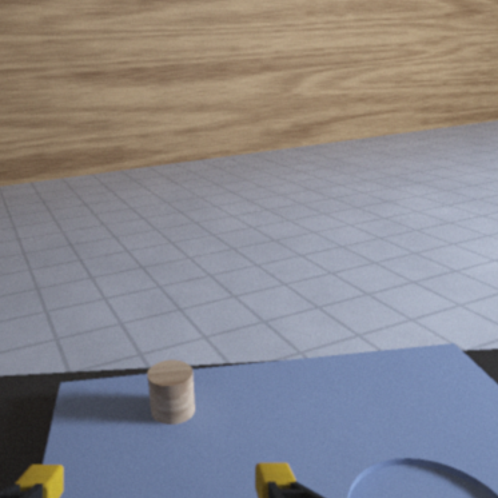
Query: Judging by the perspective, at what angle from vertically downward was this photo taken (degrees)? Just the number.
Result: 69
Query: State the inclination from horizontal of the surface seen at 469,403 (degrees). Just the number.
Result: 0
